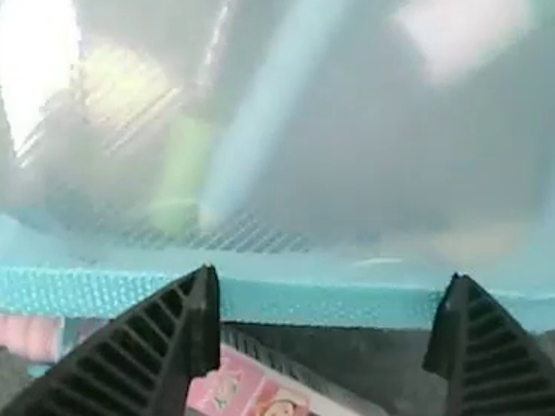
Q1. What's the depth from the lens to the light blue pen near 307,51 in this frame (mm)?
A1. 141

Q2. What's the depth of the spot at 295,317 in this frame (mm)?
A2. 144

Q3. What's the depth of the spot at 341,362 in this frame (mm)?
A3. 160

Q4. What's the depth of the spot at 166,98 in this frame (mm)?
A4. 140

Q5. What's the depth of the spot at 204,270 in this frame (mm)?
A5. 124

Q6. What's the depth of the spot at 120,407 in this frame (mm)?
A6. 94

